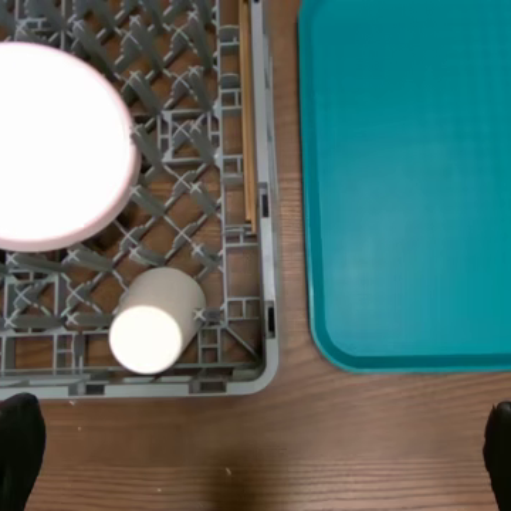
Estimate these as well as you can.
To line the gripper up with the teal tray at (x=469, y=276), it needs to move 19.8 cm to the right.
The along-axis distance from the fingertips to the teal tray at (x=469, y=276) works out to 32.6 cm.
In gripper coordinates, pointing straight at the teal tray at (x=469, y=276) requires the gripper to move down.
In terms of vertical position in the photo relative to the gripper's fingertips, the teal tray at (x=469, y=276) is further up.
